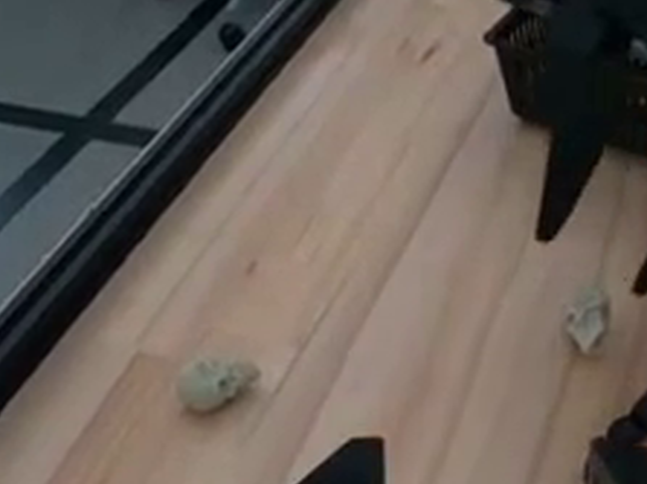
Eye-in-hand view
How far from the camera would you say the surface at (x=584, y=230) is?
1) 457 mm 2) 319 mm
1
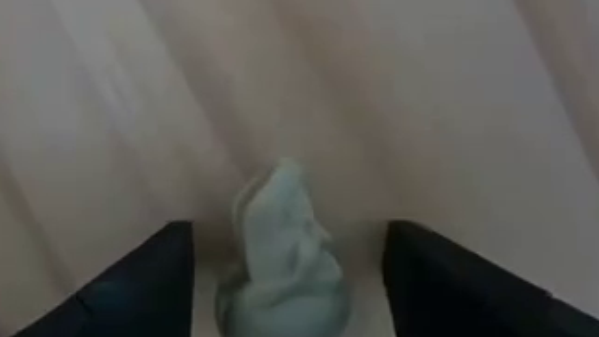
How far from the camera would you say the surface at (x=301, y=2) is?
1) 66 mm 2) 102 mm
2
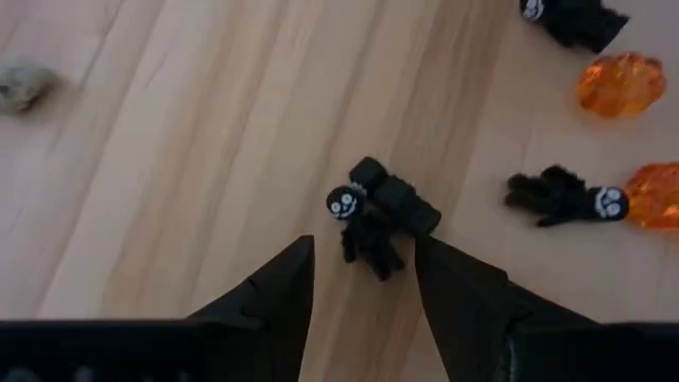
How far from the camera would you say the surface at (x=296, y=68) is?
1) 254 mm 2) 140 mm 3) 461 mm 4) 77 mm
2
